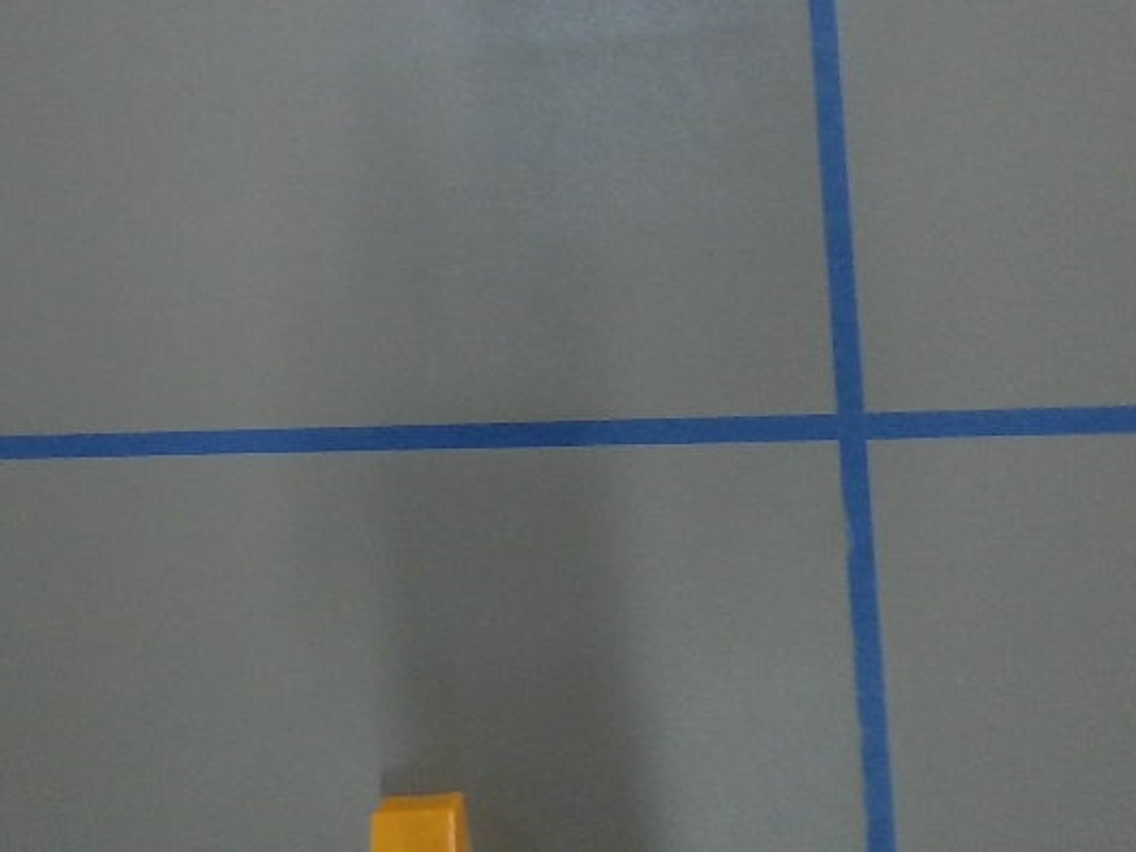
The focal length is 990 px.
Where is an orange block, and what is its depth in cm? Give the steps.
Pixel: (419, 823)
Endpoints: (370, 821), (467, 821)
Size in the image = 467 − 370 = 97 px
Real size ≈ 3.5 cm
Distance from the camera = focal length × real size / size in the image = 990 × 3.5 / 97 = 35.7 cm
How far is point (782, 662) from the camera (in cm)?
36.7
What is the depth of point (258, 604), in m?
0.401
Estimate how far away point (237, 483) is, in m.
0.408
